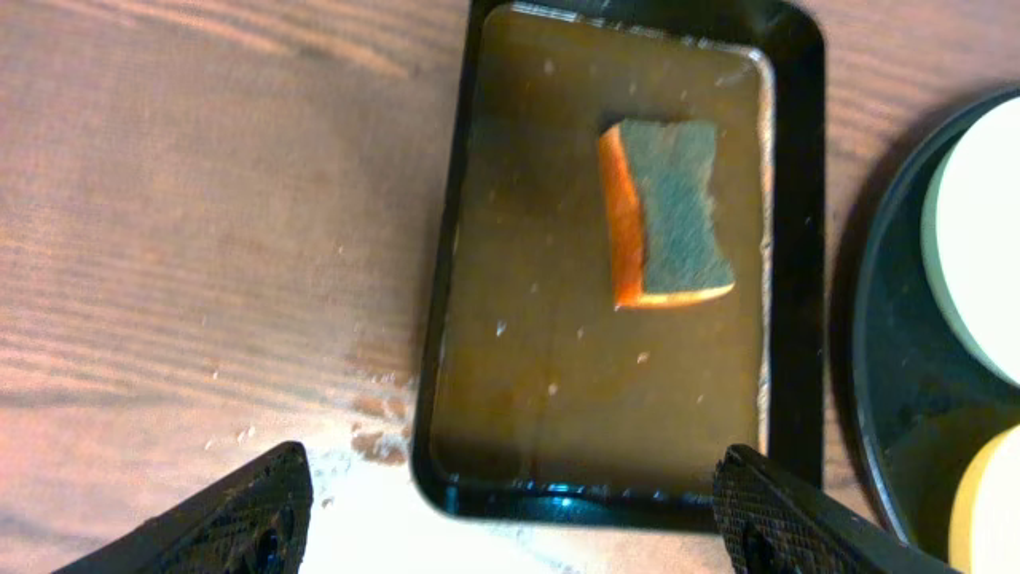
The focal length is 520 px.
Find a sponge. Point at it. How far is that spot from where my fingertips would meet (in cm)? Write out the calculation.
Where the fingertips would meet: pixel (509, 471), depth ≈ 9.5 cm
Sponge: pixel (657, 157), depth ≈ 25.4 cm
Ahead = object depth − fingertip depth = 25.4 − 9.5 = 15.9 cm
Right of the fingertips ≈ 7.1 cm
Down from the fingertips ≈ -9.8 cm
Distance = √(ahead² + right² + down²) = √(15.9² + 7.1² + (-9.8)²) = 20.0 cm
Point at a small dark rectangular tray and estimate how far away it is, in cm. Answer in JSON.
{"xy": [762, 24], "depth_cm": 28.0}
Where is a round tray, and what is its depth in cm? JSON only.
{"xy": [936, 405], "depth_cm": 28.5}
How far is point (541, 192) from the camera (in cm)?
27.2
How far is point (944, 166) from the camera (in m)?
0.299
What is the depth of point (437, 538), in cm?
24.3
